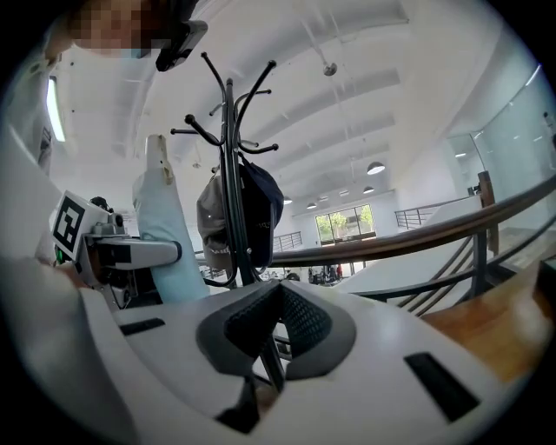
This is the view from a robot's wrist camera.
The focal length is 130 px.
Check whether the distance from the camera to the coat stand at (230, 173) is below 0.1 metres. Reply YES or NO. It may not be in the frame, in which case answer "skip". NO
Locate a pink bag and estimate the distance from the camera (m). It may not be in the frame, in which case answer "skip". skip
